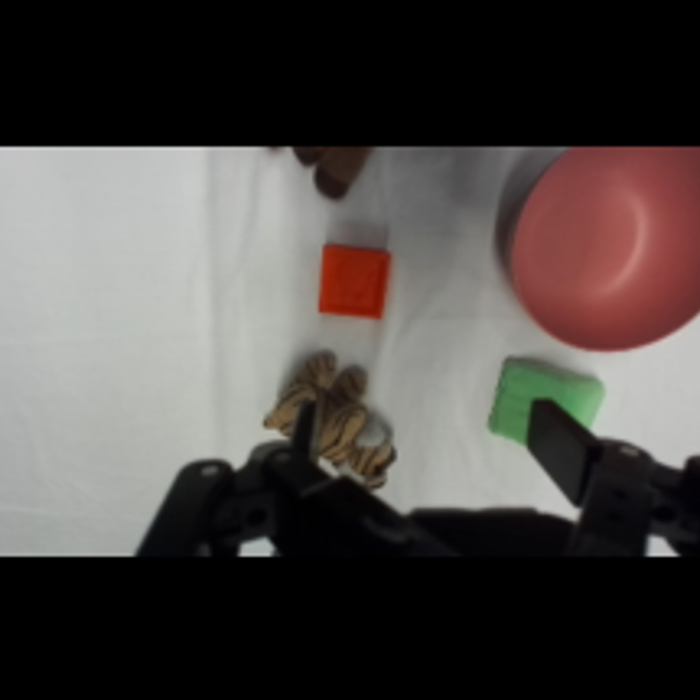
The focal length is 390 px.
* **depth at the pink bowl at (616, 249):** 0.36 metres.
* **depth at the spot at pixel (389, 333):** 0.40 metres.
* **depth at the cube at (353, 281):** 0.33 metres.
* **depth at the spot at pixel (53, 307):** 0.40 metres.
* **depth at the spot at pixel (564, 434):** 0.12 metres.
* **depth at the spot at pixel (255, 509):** 0.10 metres.
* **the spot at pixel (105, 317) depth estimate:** 0.40 metres.
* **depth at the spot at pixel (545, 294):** 0.37 metres.
